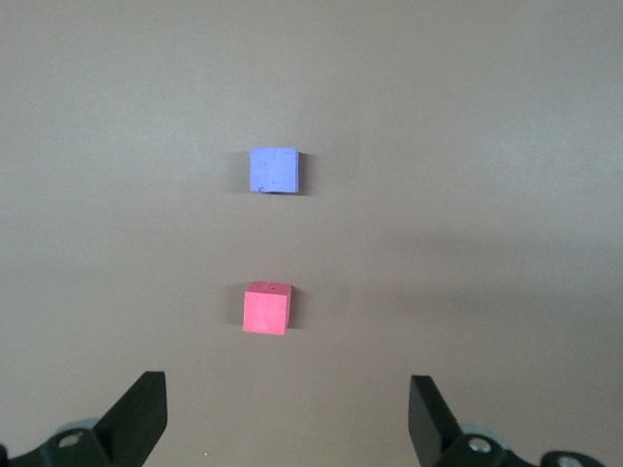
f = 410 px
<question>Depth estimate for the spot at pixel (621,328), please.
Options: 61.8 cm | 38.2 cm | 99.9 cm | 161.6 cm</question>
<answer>61.8 cm</answer>
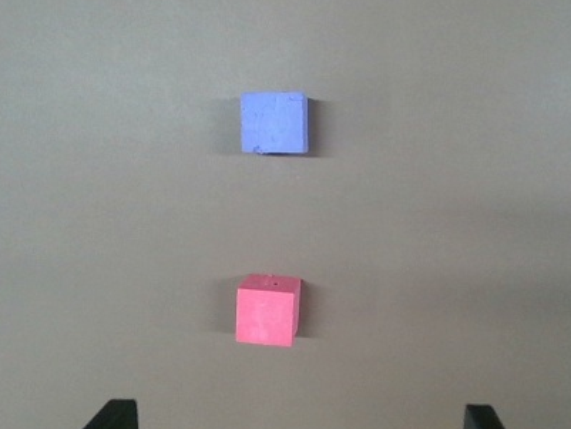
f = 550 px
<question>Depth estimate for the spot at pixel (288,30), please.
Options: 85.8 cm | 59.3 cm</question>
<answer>59.3 cm</answer>
